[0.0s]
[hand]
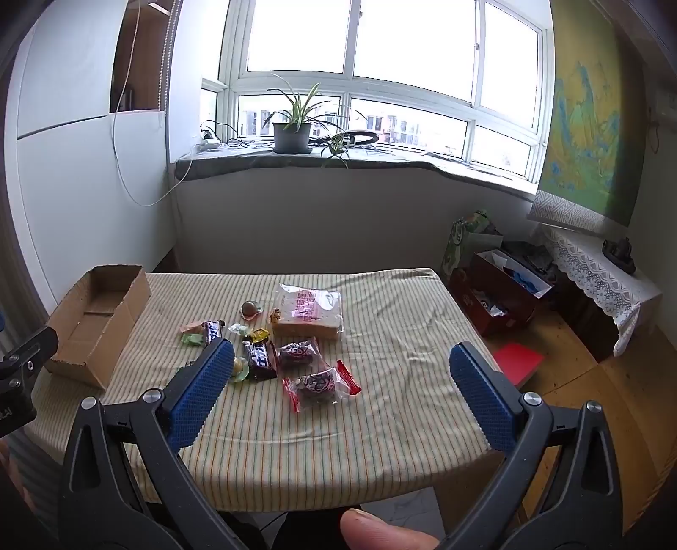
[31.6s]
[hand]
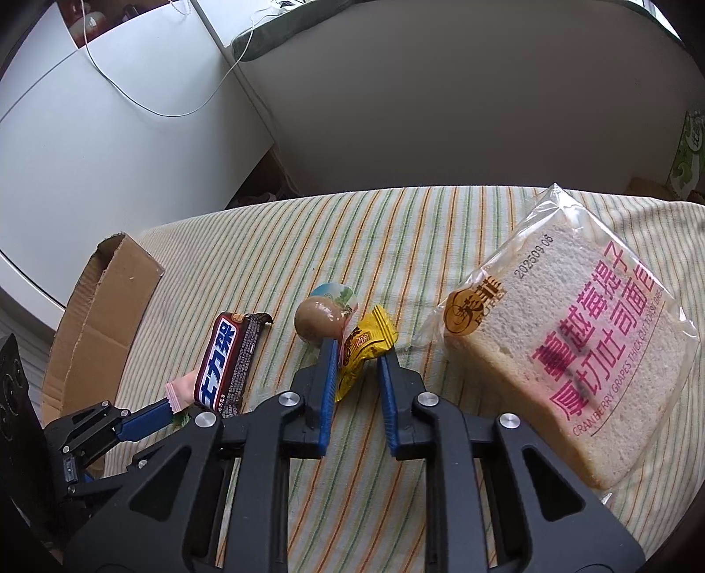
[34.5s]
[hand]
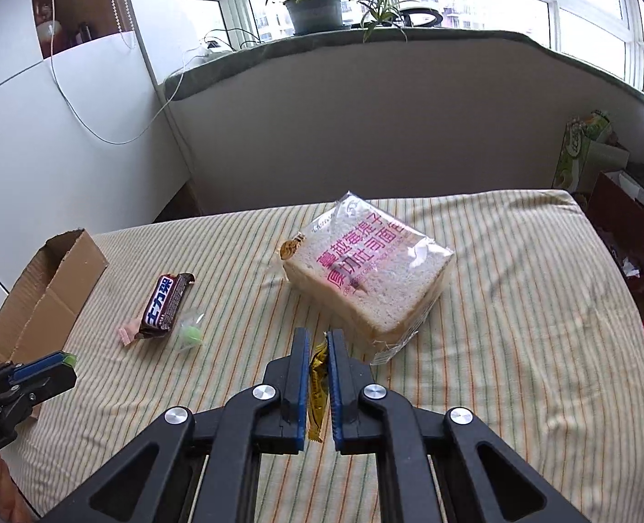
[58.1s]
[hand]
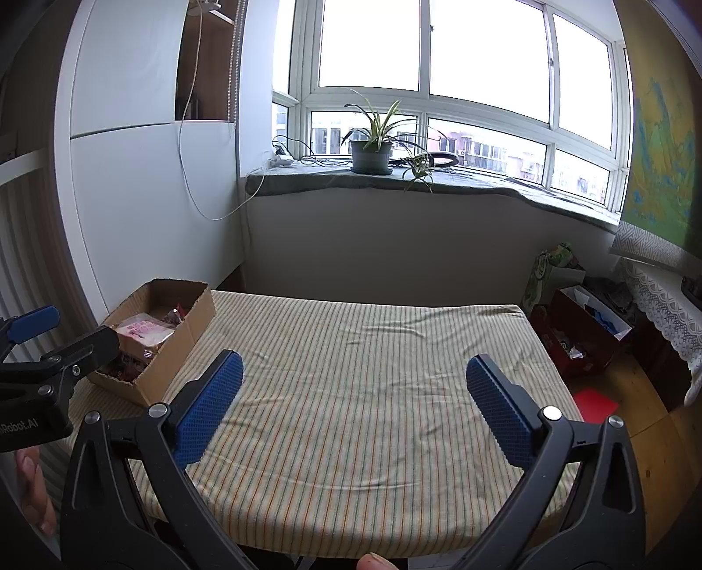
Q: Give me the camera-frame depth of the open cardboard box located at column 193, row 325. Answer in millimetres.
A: roughly 378 mm
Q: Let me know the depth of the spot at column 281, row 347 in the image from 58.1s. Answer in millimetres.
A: roughly 403 mm
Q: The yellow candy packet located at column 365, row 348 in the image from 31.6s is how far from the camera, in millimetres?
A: roughly 109 mm
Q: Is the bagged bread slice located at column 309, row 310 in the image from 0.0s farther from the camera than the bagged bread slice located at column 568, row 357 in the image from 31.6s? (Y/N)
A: Y
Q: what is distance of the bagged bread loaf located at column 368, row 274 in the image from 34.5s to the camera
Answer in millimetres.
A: roughly 179 mm
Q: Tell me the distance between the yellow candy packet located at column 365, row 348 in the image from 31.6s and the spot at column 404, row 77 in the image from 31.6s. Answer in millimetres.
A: roughly 525 mm
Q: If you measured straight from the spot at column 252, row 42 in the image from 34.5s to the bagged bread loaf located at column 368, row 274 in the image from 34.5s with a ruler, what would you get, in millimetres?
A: roughly 1062 mm
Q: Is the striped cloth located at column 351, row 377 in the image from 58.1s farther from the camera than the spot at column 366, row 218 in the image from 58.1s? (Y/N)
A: N
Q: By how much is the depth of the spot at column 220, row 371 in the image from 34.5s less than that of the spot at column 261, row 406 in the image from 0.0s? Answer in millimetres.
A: 90 mm
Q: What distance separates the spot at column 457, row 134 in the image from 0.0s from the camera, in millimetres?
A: roughly 1490 mm
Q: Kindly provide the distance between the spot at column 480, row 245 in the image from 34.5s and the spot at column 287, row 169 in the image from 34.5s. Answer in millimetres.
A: roughly 590 mm
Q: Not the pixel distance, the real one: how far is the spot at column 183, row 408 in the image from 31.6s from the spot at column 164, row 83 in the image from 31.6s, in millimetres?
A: roughly 566 mm
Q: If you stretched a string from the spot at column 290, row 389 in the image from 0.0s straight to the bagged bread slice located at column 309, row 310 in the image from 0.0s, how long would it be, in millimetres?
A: roughly 131 mm
